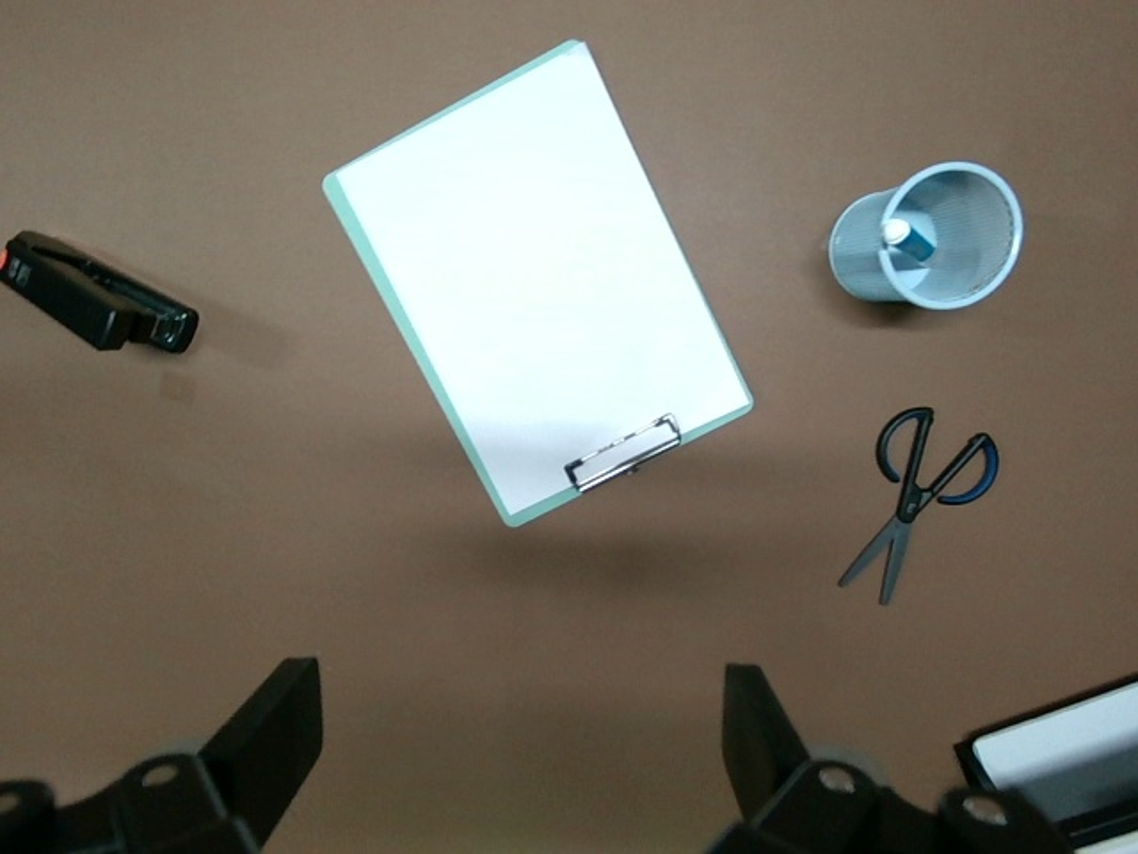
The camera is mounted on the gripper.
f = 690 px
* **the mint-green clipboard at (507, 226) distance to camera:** 52 cm
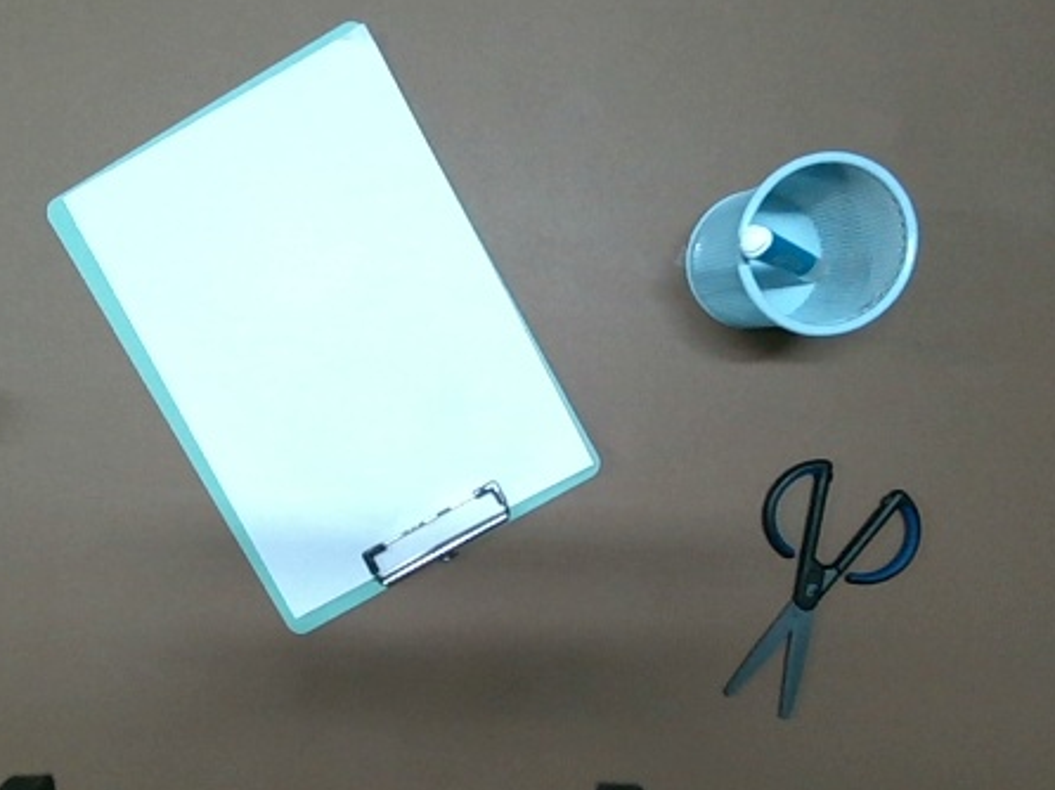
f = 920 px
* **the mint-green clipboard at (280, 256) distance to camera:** 55 cm
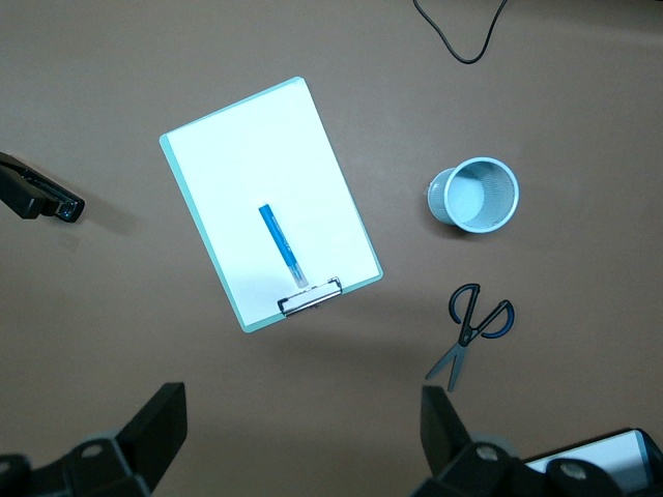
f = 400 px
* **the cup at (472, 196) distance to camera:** 55 cm
